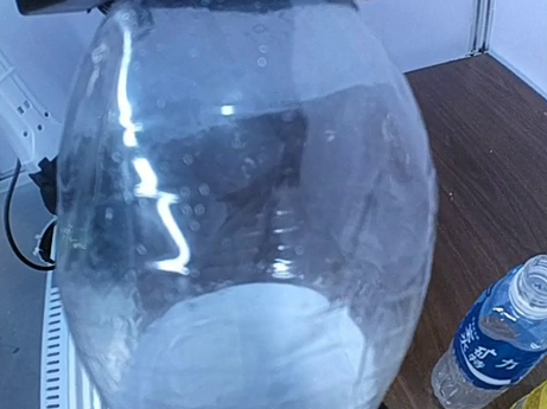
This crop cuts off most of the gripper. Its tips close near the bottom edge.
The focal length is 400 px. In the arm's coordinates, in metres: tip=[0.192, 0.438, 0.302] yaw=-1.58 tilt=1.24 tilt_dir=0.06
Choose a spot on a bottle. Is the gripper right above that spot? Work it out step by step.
Bottle: pixel (248, 192)
Spot straight below the gripper: (251, 393)
Error right in the picture ≈ 0.012 m
Error up in the picture ≈ 0.006 m
Picture right, in the arm's axes = (cos(yaw), sin(yaw)) = (cos(-1.58), sin(-1.58)) = (-0.009, -1.000)
Picture up, in the arm's axes = (-sin(yaw), cos(yaw)) = (1.000, -0.009)
Move = error right × picture right + error up × picture up = 0.012 × (-0.009, -1.000) + 0.006 × (1.000, -0.009) = (0.006, -0.012) m
New position = tip + move = (0.192, 0.438) + (0.006, -0.012) = (0.198, 0.426) m
Length of the move = √(0.006² + (-0.012)²) = 0.013 m
Lined up (within 0.02 m)? 0.013 < 0.02, so yes
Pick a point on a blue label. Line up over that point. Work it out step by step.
Blue label: pixel (494, 364)
Spot straight below the gripper: (251, 393)
Error right in the picture ≈ 0.126 m
Error up in the picture ≈ 0.036 m
Picture right, in the arm's axes = (cos(yaw), sin(yaw)) = (cos(-1.58), sin(-1.58)) = (-0.009, -1.000)
Picture up, in the arm's axes = (-sin(yaw), cos(yaw)) = (1.000, -0.009)
Move = error right × picture right + error up × picture up = 0.126 × (-0.009, -1.000) + 0.036 × (1.000, -0.009) = (0.035, -0.126) m
New position = tip + move = (0.192, 0.438) + (0.035, -0.126) = (0.227, 0.312) m
Length of the move = √(0.035² + (-0.126)²) = 0.131 m
Lined up to begin with (within 0.02 m)? 0.131 ≥ 0.02, so no
